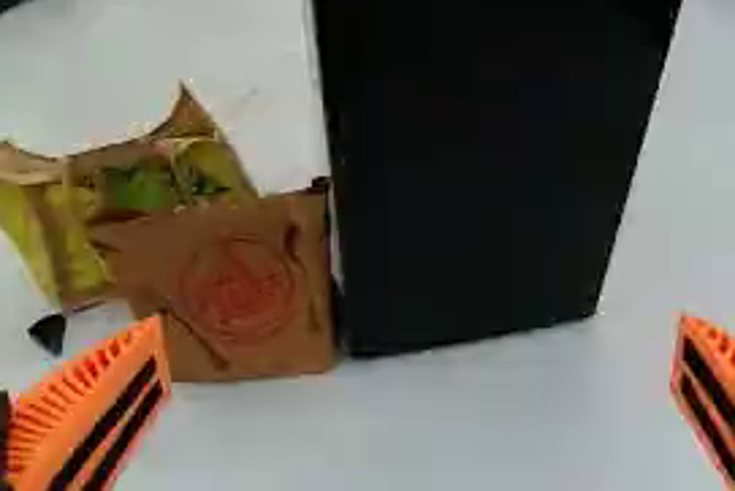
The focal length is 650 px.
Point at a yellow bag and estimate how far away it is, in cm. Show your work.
Pixel: (61, 231)
Opposite edges: (12, 244), (208, 113)
Size in pixels = sqrt((208 - 12)^2 + (244 - 113)^2) = 236 px
True size: about 43.1 cm
Depth = focal length * true size / size in pixels = 650 * 43.1 / 236 = 118.7 cm
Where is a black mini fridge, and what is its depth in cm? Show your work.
Pixel: (484, 115)
Opposite edges: (319, 81), (672, 42)
Size in pixels = sqrt((672 - 319)^2 + (81 - 42)^2) = 355 px
True size: about 45.2 cm
Depth = focal length * true size / size in pixels = 650 * 45.2 / 355 = 82.8 cm
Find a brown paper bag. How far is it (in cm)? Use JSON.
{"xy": [229, 291], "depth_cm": 104.1}
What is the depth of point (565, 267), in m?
1.086
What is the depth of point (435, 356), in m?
1.148
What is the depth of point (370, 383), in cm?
111.0
